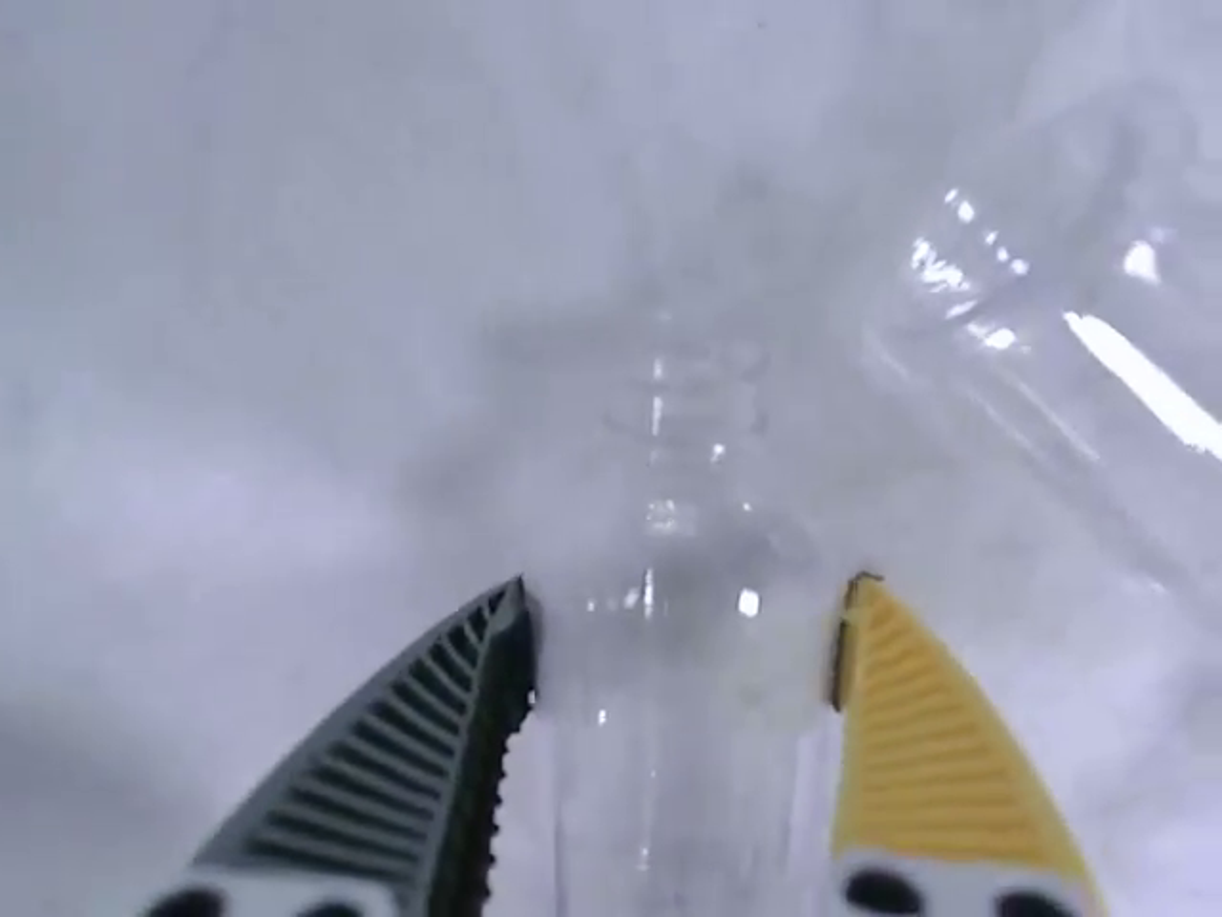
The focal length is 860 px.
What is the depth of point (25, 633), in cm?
14.2
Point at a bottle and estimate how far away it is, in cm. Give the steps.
Position in the image: (684, 644)
Opposite edges: (549, 601), (820, 616)
Size in the image = sqrt((820 - 549)**2 + (616 - 601)**2) = 271 px
True size ~ 4.4 cm
Distance = focal length * true size / size in the image = 860 * 4.4 / 271 = 14.0 cm
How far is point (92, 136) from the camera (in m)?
0.117
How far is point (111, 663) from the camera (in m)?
0.145
